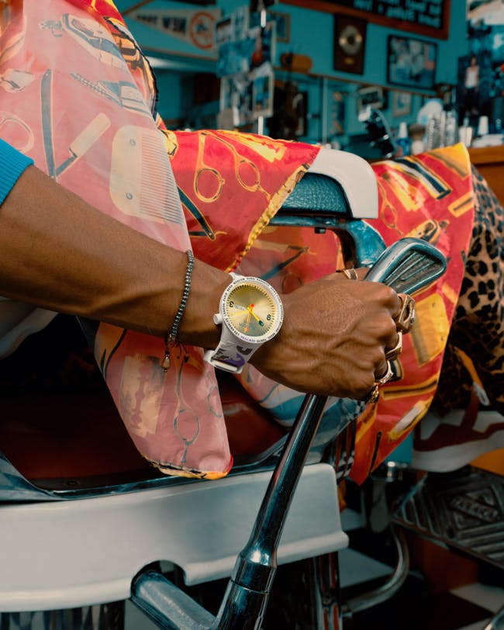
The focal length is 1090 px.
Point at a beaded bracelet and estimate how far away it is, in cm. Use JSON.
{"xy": [178, 314], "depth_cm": 70.8}
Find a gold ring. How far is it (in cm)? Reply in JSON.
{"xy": [405, 313], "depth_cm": 78.1}
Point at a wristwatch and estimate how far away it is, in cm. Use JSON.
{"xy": [245, 321], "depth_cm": 72.2}
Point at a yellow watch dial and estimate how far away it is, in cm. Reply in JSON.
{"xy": [250, 310], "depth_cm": 72.6}
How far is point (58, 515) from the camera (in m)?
0.768
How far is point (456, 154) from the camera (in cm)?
113.4
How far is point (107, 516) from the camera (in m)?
0.783
